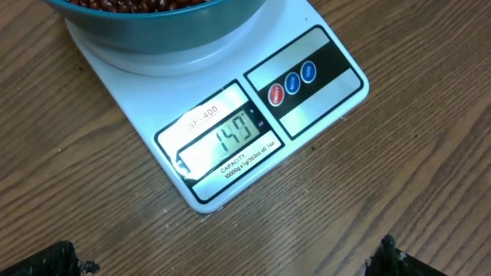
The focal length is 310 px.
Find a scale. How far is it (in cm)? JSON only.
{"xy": [227, 102], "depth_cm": 20.6}
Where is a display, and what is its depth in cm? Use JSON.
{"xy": [236, 131], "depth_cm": 20.4}
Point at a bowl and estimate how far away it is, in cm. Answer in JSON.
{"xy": [168, 31], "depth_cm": 14.4}
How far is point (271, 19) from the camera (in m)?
0.21
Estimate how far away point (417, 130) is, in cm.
22.5
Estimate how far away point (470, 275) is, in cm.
20.4
